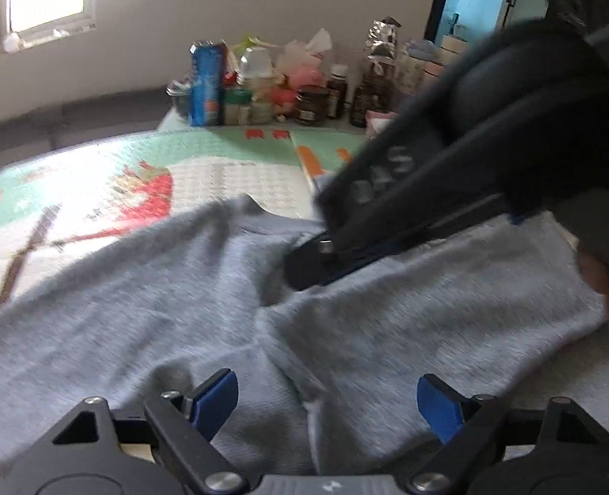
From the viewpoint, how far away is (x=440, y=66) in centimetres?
71.1

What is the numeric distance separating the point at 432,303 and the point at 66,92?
1507 millimetres

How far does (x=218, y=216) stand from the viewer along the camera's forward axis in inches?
14.20

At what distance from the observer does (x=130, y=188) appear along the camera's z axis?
453mm

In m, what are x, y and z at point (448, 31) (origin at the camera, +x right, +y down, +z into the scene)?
(0.993, -1.610, 2.087)

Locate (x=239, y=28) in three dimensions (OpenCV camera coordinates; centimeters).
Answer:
(-25.5, -83.5, 115.3)

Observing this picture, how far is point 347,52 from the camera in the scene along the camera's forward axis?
0.746 metres

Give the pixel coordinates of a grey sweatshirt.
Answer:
(162,298)

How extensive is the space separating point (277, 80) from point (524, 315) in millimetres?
662

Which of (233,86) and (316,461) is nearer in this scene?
(316,461)

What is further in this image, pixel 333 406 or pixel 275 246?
pixel 275 246

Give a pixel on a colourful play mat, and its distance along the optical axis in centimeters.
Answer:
(91, 184), 45.9 centimeters

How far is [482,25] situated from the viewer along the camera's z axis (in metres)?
1.706

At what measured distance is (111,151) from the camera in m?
0.543

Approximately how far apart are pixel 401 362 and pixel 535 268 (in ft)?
0.806

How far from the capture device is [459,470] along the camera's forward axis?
5.5 cm

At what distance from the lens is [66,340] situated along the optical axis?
242 millimetres

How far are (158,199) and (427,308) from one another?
350 mm
